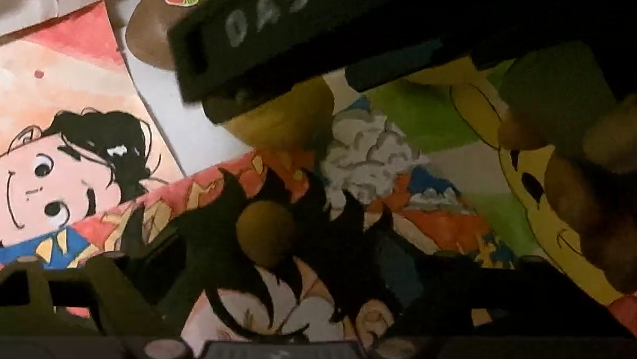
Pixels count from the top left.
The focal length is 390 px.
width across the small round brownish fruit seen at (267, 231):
3 cm
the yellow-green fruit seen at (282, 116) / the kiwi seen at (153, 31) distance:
10 cm
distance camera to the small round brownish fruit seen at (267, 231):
17 cm
